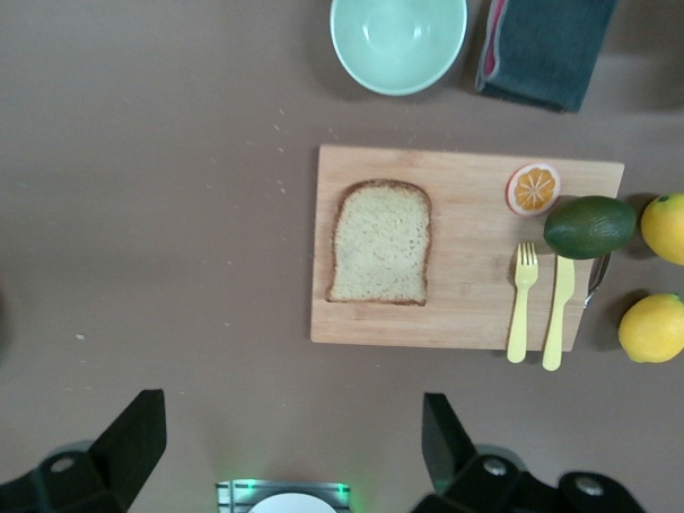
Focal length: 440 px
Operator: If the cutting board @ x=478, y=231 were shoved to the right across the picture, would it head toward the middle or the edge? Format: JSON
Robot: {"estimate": "the edge"}
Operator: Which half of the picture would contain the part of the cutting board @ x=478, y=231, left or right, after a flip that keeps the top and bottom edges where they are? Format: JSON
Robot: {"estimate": "left"}
